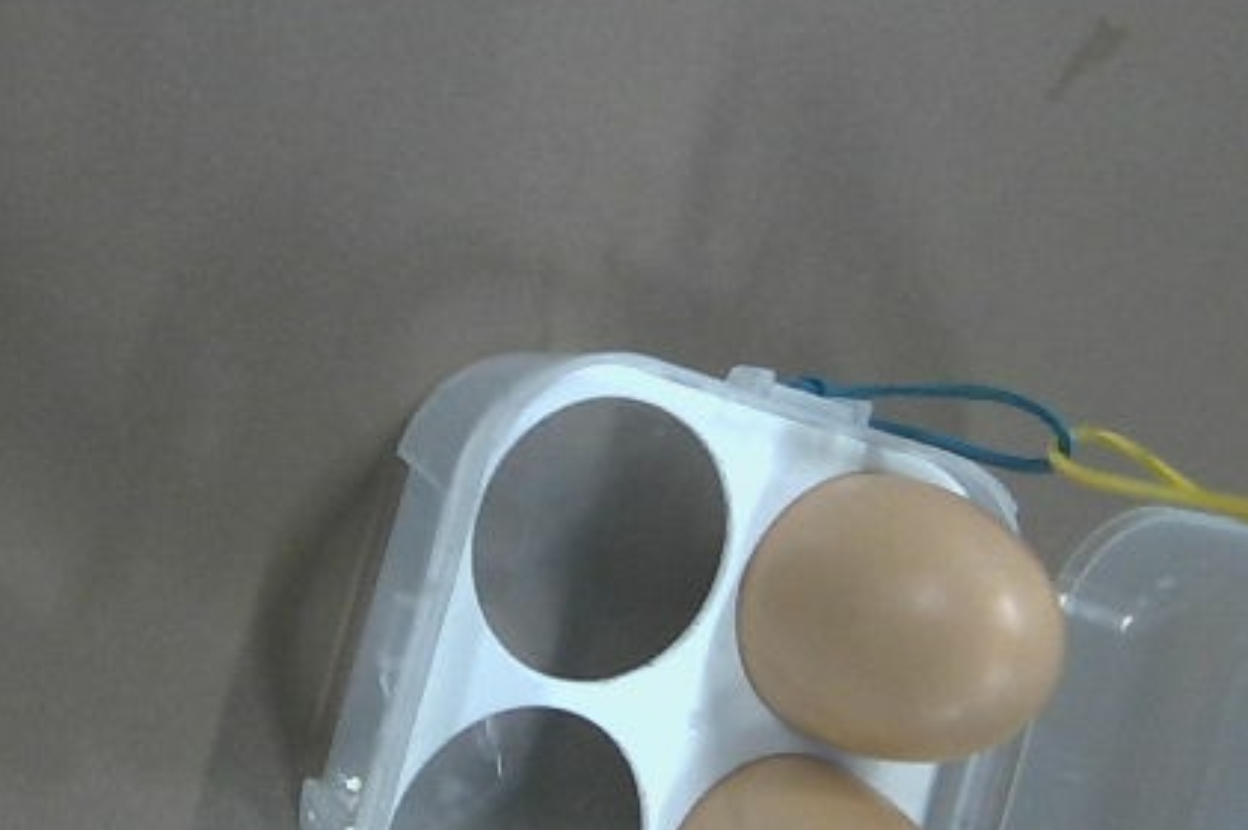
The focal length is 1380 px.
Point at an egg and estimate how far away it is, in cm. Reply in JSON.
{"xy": [896, 618], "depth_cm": 20.2}
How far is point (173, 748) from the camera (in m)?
0.21
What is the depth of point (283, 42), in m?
0.21
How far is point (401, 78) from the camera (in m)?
0.22
